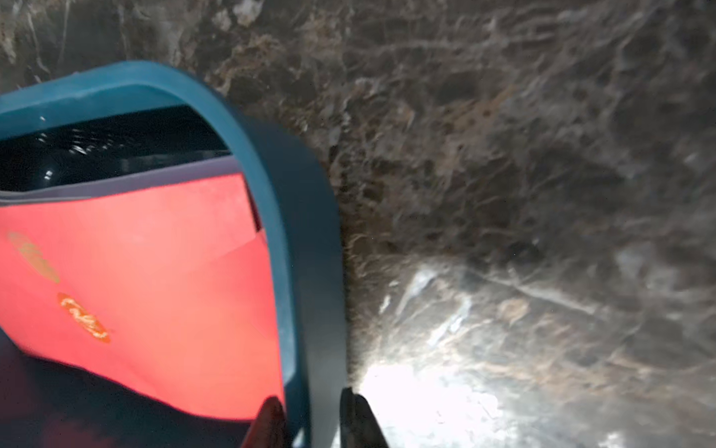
Measured from the camera, the spot at pixel [445, 427] sits behind the spot at pixel [521, 21] by 3.2 cm.
Measured from the camera, the spot at pixel [182, 26] sits behind the spot at pixel [66, 102] by 5.5 cm.
Measured from the camera, the spot at pixel [103, 355] sits behind the spot at pixel [384, 110] by 2.2 cm.
Going straight from the spot at pixel [412, 337] to the spot at pixel [445, 427] covers 3.6 cm.
From where the picture was taken, the spot at pixel [412, 337] is about 14.2 cm away.
